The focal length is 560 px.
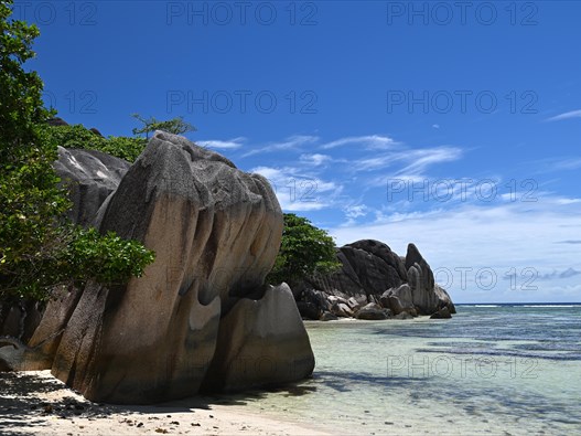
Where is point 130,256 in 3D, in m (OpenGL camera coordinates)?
(-2.73, -0.66, -9.48)

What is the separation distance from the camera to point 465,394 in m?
13.8

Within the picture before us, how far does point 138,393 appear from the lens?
34.9 feet

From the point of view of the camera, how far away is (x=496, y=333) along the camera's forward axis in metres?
37.5

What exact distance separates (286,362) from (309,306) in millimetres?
37759

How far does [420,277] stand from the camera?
216 feet

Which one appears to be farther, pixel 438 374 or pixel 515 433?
pixel 438 374

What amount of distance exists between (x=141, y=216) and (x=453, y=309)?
73.4 metres

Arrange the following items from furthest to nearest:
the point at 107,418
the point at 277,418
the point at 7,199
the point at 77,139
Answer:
the point at 77,139 > the point at 277,418 > the point at 107,418 > the point at 7,199

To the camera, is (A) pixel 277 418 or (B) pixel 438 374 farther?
(B) pixel 438 374

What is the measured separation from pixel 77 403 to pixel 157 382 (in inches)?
69.0

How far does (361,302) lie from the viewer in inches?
2451

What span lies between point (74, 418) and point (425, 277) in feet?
201

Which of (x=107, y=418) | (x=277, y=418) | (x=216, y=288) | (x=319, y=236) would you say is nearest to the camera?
(x=107, y=418)

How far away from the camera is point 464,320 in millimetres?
57848

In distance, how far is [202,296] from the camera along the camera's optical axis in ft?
41.1

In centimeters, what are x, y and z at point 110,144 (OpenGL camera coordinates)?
(-1157, 475, -3571)

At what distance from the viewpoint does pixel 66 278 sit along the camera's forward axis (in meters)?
9.95

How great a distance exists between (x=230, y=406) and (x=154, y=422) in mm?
2739

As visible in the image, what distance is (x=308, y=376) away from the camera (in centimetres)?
1533

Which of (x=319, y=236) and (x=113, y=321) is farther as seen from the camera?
(x=319, y=236)

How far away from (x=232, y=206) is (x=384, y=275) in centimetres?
5566

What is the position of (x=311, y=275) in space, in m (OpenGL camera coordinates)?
(1.88, -5.16, -50.48)
